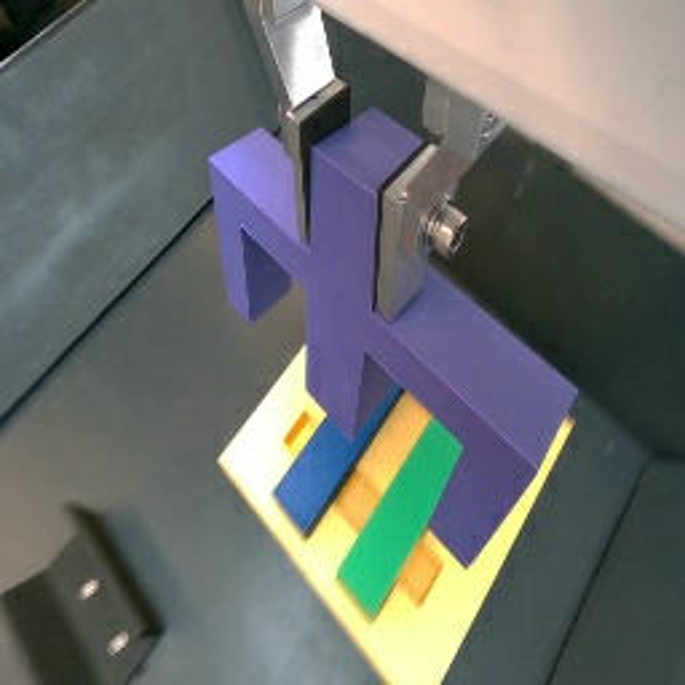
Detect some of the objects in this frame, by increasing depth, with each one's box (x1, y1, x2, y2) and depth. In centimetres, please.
1. yellow board: [219, 348, 573, 685], 33.1 cm
2. green block: [337, 420, 463, 615], 33.4 cm
3. blue block: [273, 388, 401, 535], 34.5 cm
4. black metal bracket: [3, 506, 161, 685], 38.7 cm

